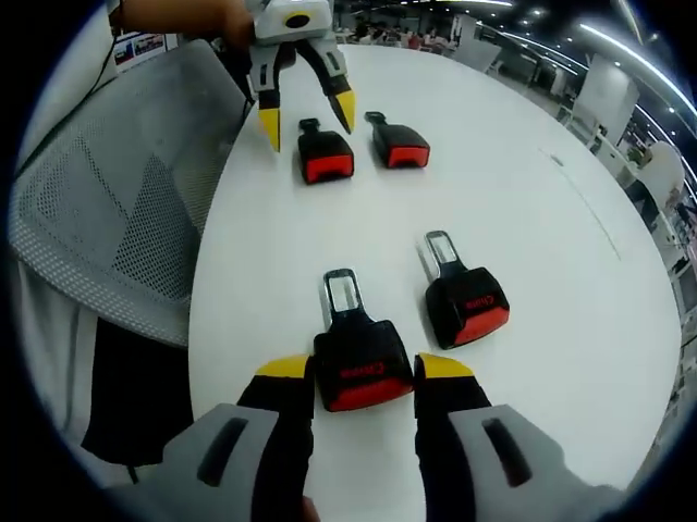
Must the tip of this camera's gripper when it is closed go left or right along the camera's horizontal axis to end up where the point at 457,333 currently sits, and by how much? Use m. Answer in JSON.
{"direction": "right", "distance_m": 0.061}

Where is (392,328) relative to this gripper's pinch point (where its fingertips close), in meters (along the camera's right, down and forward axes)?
(0.018, -0.023, 0.004)

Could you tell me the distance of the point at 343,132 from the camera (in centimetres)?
28.6

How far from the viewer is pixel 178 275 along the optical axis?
177 millimetres

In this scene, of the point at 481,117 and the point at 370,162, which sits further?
the point at 481,117

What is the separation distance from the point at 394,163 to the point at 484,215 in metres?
0.115

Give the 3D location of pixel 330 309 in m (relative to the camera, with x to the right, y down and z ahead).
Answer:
(-0.016, 0.031, 0.149)

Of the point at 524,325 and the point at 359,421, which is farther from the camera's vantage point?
the point at 524,325

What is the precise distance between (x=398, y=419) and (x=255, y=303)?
0.127 m

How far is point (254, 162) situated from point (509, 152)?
41.1cm

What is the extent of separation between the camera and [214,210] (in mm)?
202

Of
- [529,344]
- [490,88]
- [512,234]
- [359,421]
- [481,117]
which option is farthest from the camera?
[490,88]

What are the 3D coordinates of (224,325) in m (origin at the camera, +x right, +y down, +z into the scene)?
(-0.094, 0.046, 0.144)

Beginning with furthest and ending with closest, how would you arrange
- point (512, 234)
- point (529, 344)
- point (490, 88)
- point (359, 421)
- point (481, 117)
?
point (490, 88) > point (481, 117) > point (512, 234) > point (529, 344) > point (359, 421)

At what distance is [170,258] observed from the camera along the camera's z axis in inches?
6.84

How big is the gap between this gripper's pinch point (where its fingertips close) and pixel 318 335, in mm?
32

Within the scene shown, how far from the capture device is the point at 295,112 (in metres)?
0.320

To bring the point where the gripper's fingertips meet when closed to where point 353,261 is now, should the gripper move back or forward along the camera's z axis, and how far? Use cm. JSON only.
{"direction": "forward", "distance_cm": 5.6}

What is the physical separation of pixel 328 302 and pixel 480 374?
124mm

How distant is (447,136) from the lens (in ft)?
0.988

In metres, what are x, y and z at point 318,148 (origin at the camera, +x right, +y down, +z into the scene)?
(-0.035, -0.111, 0.205)

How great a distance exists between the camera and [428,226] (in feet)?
0.683

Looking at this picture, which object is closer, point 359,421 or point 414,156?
point 359,421

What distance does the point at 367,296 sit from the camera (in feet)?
0.545

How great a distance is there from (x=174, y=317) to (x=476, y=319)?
0.753 feet

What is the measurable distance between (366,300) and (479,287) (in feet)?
0.266

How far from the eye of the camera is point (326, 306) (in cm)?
16.0
